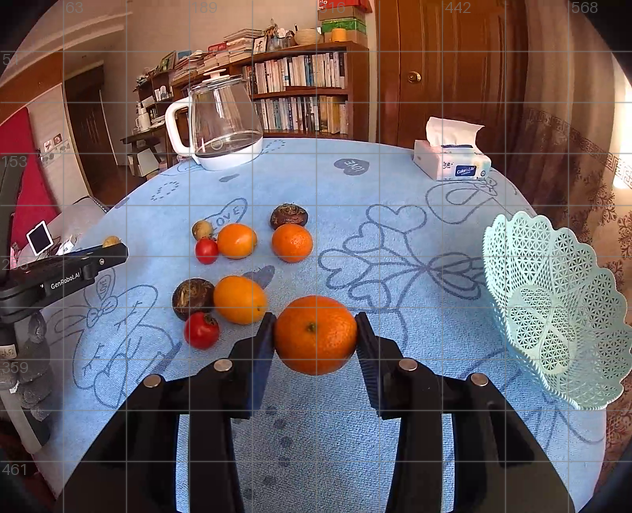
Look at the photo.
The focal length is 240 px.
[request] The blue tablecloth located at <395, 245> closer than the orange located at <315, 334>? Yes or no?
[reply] No.
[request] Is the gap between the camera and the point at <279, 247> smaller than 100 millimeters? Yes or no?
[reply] No.
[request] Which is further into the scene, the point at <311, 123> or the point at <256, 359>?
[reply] point at <311, 123>
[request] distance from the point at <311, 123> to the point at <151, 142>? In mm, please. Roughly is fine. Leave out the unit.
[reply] 2454
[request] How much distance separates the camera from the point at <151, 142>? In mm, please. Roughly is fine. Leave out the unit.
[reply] 2348
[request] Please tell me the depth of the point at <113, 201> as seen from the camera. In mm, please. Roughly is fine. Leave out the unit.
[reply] 2047
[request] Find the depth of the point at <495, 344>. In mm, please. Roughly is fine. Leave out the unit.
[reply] 149
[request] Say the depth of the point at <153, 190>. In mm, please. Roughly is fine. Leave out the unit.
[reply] 385
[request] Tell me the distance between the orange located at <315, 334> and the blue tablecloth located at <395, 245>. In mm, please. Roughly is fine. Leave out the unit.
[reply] 174
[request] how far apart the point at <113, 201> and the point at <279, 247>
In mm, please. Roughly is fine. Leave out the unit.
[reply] 2987
